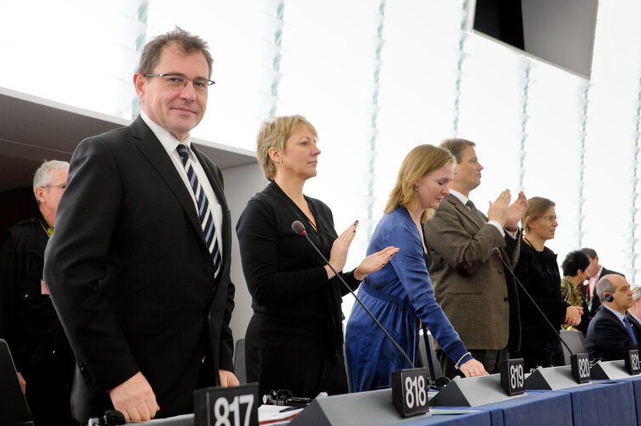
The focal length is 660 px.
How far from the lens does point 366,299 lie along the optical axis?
2.28 m

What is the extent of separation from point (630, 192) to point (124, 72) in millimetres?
6143

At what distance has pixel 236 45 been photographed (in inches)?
157

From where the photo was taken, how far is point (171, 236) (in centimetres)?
138

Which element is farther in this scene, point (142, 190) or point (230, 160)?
point (230, 160)

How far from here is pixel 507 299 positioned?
265 cm

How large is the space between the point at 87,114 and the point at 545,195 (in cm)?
486

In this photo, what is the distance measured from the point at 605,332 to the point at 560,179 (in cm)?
245

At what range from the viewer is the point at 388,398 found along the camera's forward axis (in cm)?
135

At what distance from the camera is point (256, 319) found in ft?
6.35

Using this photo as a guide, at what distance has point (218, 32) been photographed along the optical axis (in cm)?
393

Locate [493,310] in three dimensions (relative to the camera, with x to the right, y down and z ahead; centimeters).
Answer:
(66, 37, 255)

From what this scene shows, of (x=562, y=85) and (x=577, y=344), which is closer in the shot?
(x=577, y=344)

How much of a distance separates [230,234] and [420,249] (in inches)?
34.3

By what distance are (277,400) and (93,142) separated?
26.8 inches

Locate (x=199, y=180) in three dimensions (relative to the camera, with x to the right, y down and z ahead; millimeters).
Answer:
(-276, -75, 1518)

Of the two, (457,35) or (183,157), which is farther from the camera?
(457,35)

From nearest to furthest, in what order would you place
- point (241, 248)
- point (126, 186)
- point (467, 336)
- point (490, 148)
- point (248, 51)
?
point (126, 186) → point (241, 248) → point (467, 336) → point (248, 51) → point (490, 148)

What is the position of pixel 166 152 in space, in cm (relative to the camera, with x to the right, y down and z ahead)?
(-34, -13, 147)

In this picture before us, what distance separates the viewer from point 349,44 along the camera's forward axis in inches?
183

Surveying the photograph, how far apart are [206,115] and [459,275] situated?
72.9 inches

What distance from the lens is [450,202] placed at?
2.71 meters

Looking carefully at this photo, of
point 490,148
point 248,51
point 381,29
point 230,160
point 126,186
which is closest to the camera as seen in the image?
point 126,186
